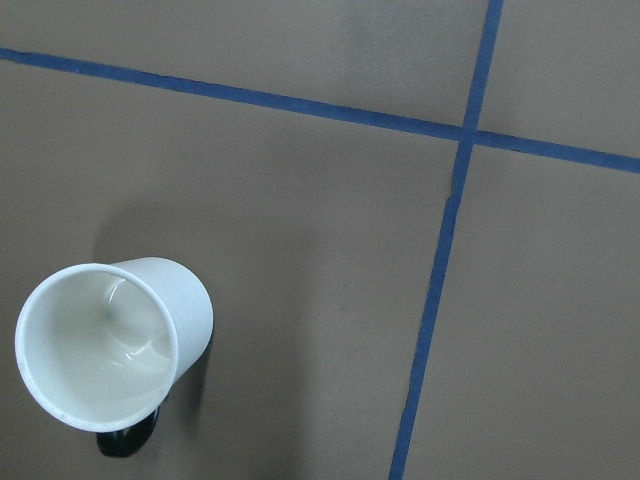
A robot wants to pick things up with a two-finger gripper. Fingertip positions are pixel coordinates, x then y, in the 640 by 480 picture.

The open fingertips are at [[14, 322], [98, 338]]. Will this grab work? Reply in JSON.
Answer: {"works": true}

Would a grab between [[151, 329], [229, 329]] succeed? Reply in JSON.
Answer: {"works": true}

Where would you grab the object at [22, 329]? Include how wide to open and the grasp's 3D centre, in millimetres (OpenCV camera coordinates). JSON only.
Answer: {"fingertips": [[155, 340], [226, 339]], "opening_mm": 46, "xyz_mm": [-83, 65, 295]}

